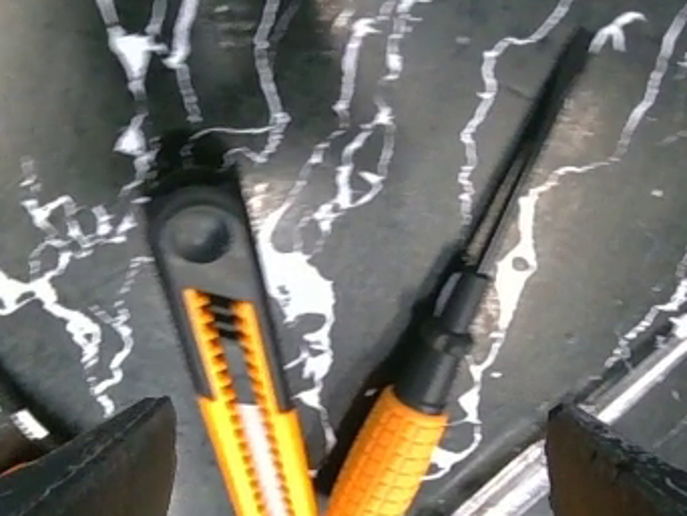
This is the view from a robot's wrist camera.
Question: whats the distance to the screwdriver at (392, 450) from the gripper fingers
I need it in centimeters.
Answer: ~7.5 cm

